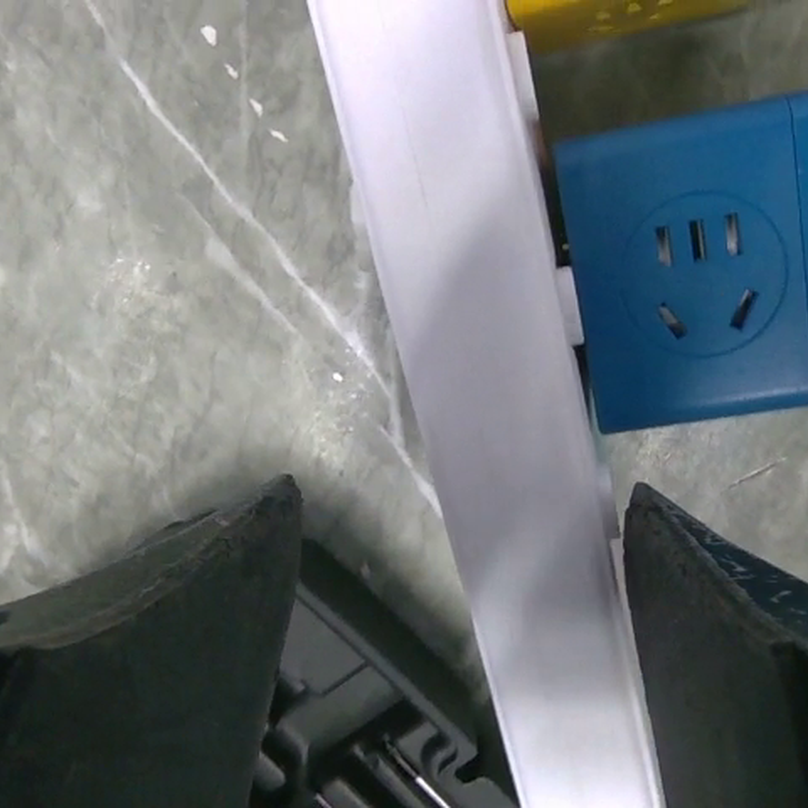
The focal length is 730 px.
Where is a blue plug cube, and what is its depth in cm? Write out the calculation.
Position in the image: (724, 202)
Endpoints: (714, 111), (765, 410)
Size in the image = sqrt((765 - 714)**2 + (410 - 111)**2) = 303 px
Actual size ~ 5.7 cm
Distance = focal length * actual size / size in the image = 730 * 5.7 / 303 = 13.7 cm
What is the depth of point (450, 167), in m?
0.12
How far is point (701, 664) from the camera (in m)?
0.09
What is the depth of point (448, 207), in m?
0.12
